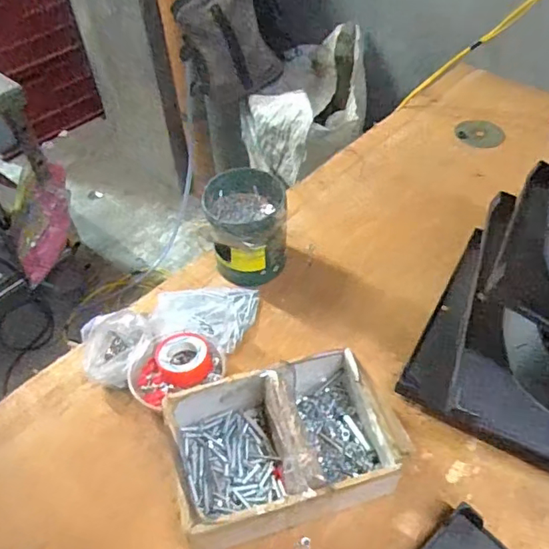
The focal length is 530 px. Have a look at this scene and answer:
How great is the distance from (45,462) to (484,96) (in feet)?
3.228

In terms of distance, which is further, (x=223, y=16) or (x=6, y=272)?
(x=6, y=272)

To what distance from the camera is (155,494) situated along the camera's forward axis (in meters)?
0.567

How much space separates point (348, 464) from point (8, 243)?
1449 mm

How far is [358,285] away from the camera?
75.6 centimetres

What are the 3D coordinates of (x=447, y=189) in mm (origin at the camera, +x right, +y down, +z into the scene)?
(293, -144, 889)

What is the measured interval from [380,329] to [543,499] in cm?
26.8

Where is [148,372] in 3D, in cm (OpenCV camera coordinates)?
(-15.5, 12.1, 64.8)

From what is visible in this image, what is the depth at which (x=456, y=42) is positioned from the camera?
1223mm

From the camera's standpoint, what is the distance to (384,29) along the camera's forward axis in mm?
1250

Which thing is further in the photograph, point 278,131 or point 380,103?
point 380,103

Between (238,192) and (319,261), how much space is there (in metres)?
0.157

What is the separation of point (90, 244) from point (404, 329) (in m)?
1.467

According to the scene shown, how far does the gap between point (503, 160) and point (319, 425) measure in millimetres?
609

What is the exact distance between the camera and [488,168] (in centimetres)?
91.7

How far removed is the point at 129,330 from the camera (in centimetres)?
68.8

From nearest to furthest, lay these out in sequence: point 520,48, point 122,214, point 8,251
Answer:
point 520,48 < point 8,251 < point 122,214

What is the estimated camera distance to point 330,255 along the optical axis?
804mm

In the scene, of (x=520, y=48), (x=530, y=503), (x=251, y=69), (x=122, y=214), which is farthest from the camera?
(x=122, y=214)

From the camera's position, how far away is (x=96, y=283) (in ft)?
6.018

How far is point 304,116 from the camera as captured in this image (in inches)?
43.45

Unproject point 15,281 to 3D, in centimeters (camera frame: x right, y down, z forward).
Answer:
(-80.7, 2.2, 163.9)
